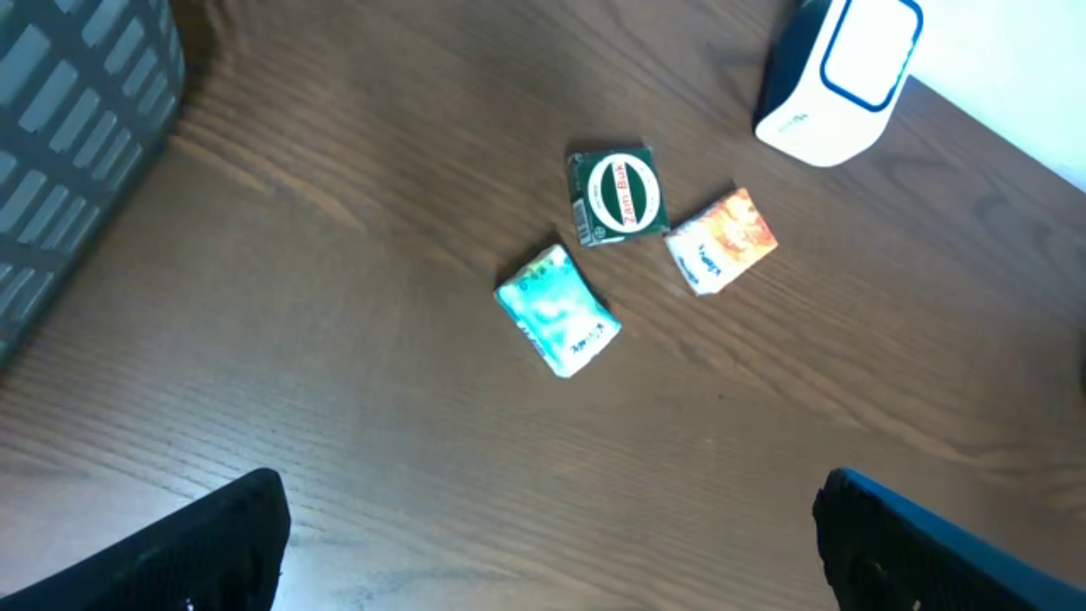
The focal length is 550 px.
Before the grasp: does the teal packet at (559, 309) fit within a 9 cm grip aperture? Yes.
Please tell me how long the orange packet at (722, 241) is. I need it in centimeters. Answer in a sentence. Along its longest axis, the orange packet at (722, 241) measures 7.9 cm.
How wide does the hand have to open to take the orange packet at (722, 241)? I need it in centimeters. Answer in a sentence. A grasp on the orange packet at (722, 241) requires a jaw opening of about 5.5 cm.
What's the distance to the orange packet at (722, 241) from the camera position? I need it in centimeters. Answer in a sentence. In camera coordinates, the orange packet at (722, 241) has a depth of 41.4 cm.
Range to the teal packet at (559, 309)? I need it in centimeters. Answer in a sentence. The z-distance from the camera to the teal packet at (559, 309) is 36.1 cm.
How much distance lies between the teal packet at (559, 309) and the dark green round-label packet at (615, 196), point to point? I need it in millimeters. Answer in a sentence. The 3D distance between the teal packet at (559, 309) and the dark green round-label packet at (615, 196) comes to 94 mm.
